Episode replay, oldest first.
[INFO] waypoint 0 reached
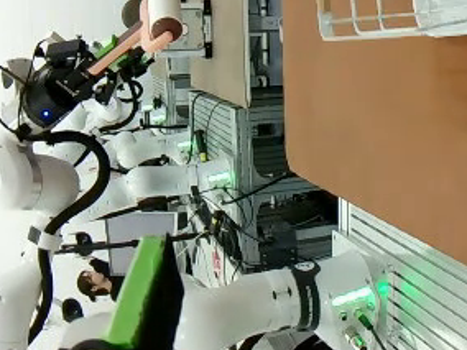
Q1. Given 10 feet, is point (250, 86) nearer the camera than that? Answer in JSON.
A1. {"estimate": true}

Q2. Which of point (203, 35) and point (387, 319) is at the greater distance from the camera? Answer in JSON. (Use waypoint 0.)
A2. {"estimate": "point (203, 35)"}

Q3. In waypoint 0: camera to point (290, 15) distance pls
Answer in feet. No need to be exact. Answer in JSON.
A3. {"estimate_ft": 4}

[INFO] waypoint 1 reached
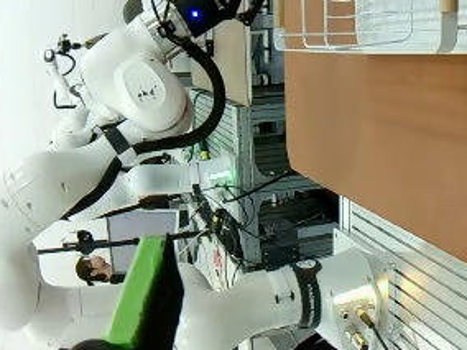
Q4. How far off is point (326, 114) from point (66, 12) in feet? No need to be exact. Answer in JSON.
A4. {"estimate_ft": 10}

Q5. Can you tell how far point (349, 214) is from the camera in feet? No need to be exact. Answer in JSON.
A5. {"estimate_ft": 4}

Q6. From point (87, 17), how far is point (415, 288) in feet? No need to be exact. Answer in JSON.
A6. {"estimate_ft": 11}

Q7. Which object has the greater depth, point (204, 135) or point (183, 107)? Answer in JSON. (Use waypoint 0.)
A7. {"estimate": "point (183, 107)"}

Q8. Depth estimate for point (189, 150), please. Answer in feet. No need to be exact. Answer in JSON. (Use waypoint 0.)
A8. {"estimate_ft": 9}

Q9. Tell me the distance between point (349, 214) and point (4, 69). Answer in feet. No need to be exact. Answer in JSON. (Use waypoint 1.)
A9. {"estimate_ft": 10}

